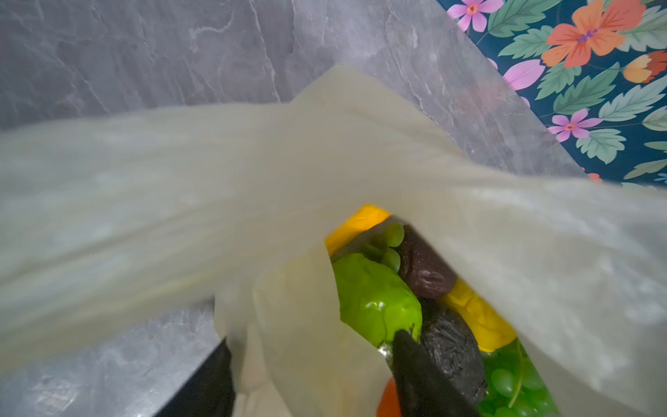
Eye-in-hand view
Looking at this photo, what's the depth of the point at x=175, y=103? It's 6.5 in away.
How far does the camera sit from the point at x=477, y=373? Roughly 6.9 in from the viewpoint.
What's the length of the vector from the point at x=175, y=103 to the point at x=454, y=374? Straight line: 10.5 in.
Of the two, the point at x=585, y=116 and the point at x=313, y=67, which is closest to the camera? The point at x=313, y=67 is in front.
Could you estimate how much farther the point at x=483, y=155 is from the camera than the point at x=120, y=365? 6.1 in more distance.
how far is the point at x=120, y=365 from the point at x=483, y=155 in real life approx 15.2 in
Compute the norm of the vector from the point at x=477, y=373 to the point at x=585, y=116. About 16.8 in, straight-line.
